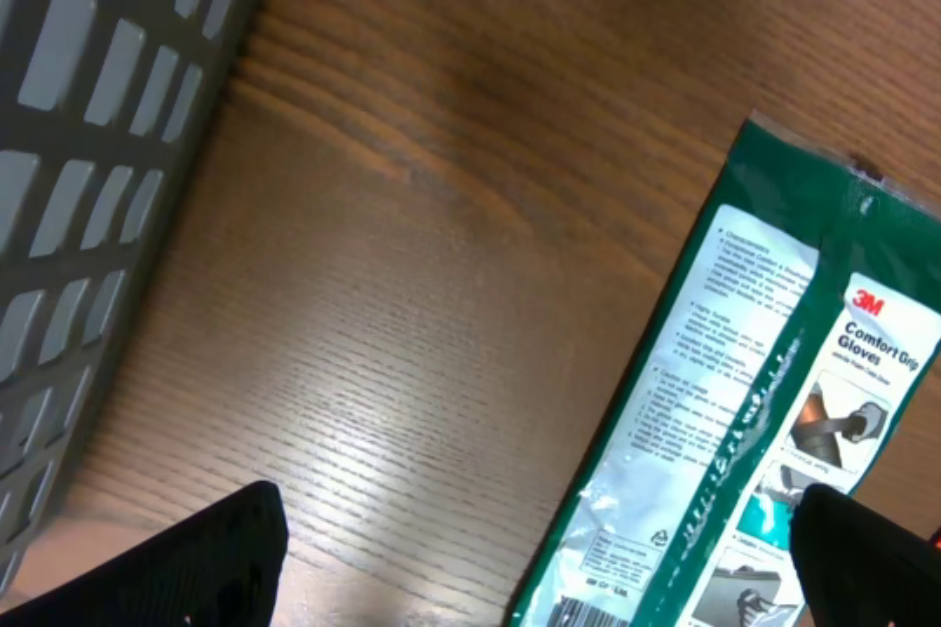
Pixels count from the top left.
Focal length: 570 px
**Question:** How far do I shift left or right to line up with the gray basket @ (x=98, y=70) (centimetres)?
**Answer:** left: 10.4 centimetres

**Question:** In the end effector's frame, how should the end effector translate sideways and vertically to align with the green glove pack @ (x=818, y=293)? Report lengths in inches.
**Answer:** right: 5.0 inches; down: 1.2 inches

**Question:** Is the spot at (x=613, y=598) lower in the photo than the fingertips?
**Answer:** yes

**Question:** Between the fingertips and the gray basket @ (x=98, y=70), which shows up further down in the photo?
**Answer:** the fingertips

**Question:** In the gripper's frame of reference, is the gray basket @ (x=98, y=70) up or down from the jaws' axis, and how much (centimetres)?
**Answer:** up: 6.6 centimetres

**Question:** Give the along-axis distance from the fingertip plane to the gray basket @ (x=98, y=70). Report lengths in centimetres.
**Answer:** 7.6 centimetres

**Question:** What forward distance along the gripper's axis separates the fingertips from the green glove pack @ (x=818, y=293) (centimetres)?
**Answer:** 16.1 centimetres

